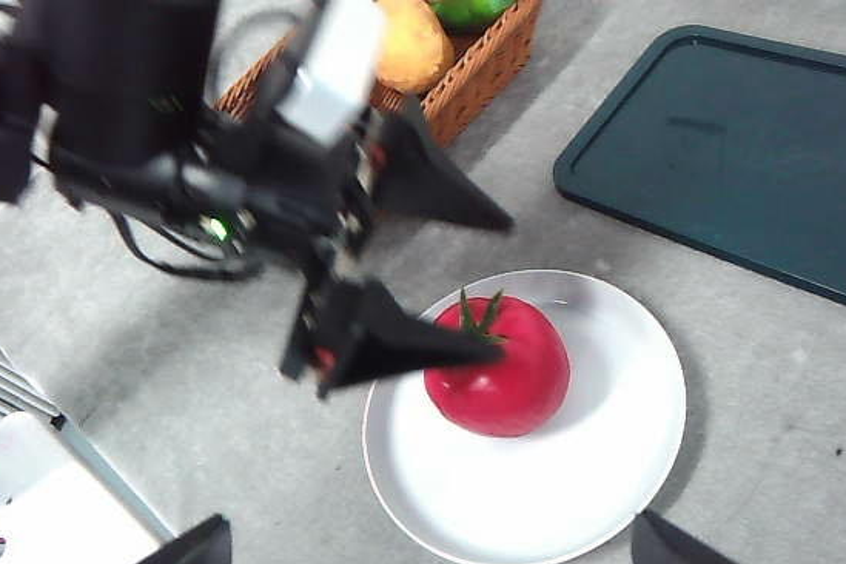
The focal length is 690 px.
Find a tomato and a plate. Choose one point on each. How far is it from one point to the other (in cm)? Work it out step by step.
Tomato: pixel (500, 372), depth: about 35.0 cm
Plate: pixel (604, 464), depth: about 37.2 cm
Gap in the image plane: about 7.7 cm
Depth gap = 37.2 - 35.0 = 2.2 cm
Straight-line distance = sqrt(gap in the image plane^2 + depth gap^2) = sqrt(7.7^2 + 2.2^2) = 8.0 cm
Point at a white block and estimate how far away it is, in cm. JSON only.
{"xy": [42, 532], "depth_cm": 49.6}
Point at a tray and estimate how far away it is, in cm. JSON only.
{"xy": [766, 154], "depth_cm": 42.8}
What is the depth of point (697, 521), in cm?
34.6
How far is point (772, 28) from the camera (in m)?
0.479
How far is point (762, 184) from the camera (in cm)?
41.9
